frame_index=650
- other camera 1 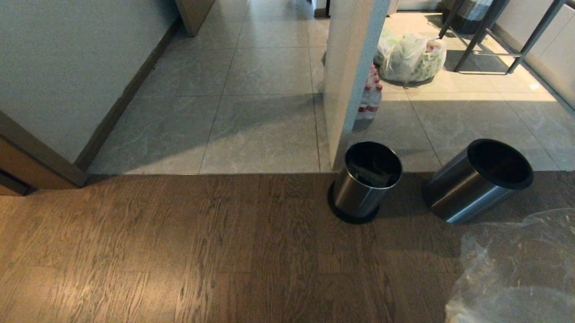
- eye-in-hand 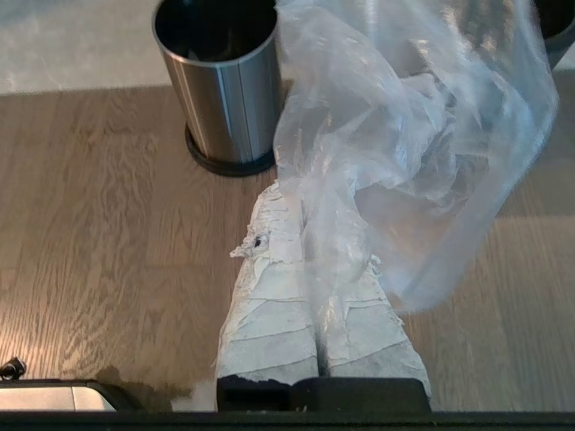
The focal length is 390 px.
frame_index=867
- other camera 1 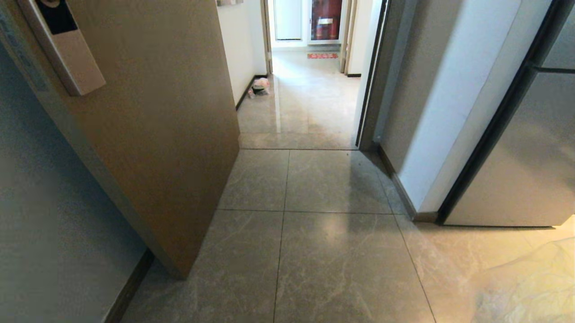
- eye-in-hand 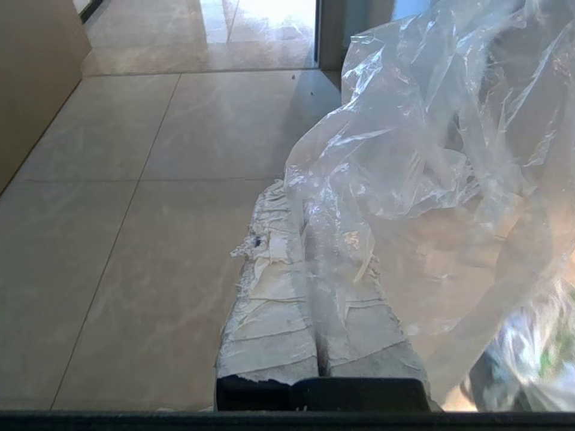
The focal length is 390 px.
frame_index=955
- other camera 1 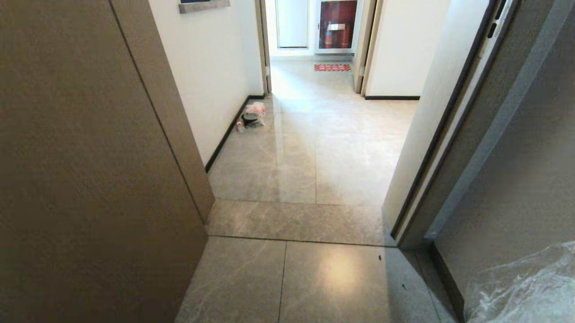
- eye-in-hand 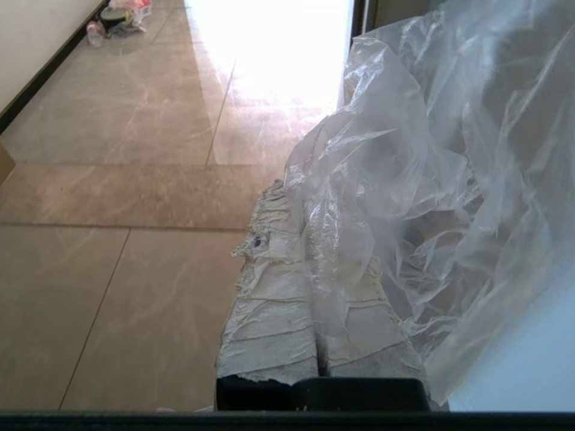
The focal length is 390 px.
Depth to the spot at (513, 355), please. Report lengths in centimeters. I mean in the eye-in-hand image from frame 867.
65.7 cm
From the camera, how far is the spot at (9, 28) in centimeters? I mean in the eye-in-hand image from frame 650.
97.6 cm
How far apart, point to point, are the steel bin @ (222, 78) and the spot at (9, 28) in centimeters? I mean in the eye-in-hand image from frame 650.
81.5 cm
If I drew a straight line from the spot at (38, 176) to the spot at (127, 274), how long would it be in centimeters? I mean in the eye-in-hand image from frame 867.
50.0 cm
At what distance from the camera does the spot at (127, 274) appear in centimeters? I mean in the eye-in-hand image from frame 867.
88.2 cm
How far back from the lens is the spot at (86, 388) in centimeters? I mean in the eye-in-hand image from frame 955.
71.8 cm
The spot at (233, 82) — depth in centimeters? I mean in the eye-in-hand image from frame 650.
57.1 cm
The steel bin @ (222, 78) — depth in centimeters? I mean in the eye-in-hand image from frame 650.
56.1 cm
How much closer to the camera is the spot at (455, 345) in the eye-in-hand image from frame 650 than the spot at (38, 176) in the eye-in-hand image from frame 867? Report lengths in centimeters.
43.7 cm
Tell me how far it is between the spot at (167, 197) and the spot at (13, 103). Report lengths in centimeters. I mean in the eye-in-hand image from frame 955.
79.2 cm
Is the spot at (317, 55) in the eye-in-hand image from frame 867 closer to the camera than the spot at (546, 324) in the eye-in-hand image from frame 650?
nope
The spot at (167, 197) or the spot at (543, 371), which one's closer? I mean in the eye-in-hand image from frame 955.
the spot at (543, 371)
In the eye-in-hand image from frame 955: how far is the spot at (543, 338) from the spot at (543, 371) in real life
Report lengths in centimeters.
3.3 cm
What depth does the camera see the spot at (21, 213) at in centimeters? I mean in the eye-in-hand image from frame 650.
76.5 cm
